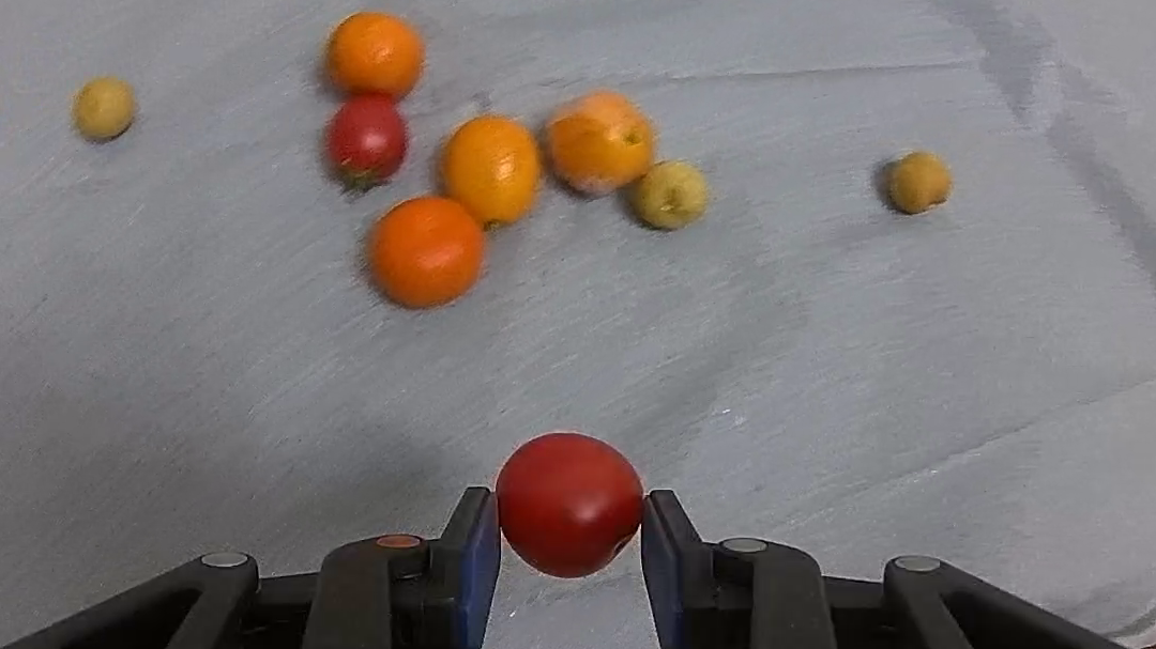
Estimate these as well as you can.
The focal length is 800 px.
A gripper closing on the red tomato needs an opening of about 3 centimeters.
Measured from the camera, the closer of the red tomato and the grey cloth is the red tomato.
